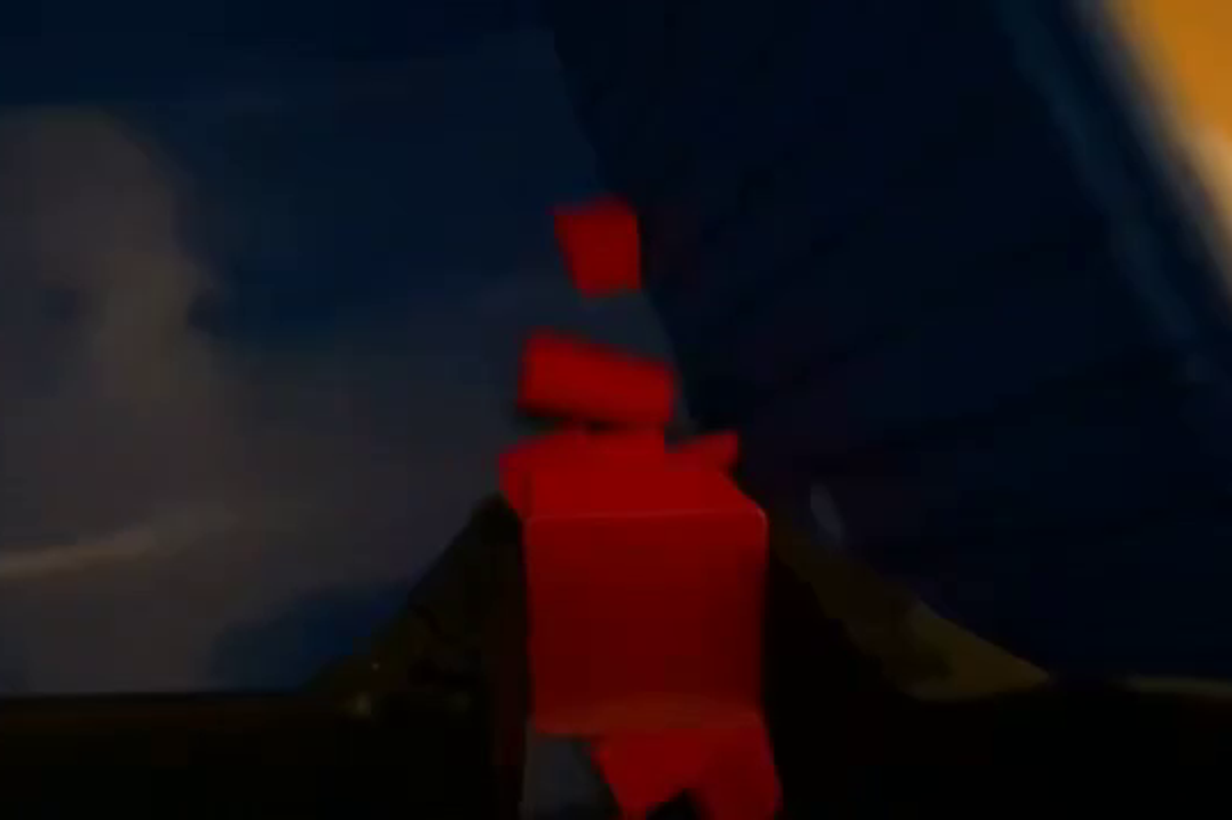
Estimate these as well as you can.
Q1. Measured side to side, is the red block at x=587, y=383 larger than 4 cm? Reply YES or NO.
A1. NO

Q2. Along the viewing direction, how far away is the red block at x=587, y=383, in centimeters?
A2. 30.0

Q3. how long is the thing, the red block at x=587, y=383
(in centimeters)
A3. 6.4

